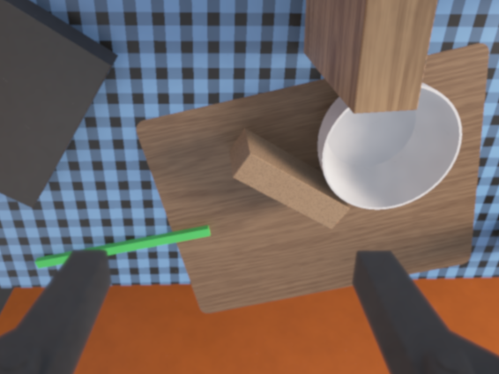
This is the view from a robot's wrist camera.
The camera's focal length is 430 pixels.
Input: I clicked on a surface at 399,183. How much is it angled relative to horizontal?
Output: 77°.
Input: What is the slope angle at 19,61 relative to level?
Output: 0°.
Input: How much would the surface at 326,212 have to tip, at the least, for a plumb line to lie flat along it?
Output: 90°.
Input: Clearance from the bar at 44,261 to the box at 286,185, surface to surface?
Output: 3.8 inches.
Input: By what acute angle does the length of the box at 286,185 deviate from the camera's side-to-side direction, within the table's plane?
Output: 34°.
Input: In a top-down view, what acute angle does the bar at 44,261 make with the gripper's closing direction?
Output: 11°.
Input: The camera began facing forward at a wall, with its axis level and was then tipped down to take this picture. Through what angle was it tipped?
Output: 59°.
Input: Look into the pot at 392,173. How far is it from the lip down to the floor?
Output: 2.3 inches.
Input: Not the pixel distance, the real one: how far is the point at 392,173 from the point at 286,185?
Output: 5.2 inches.
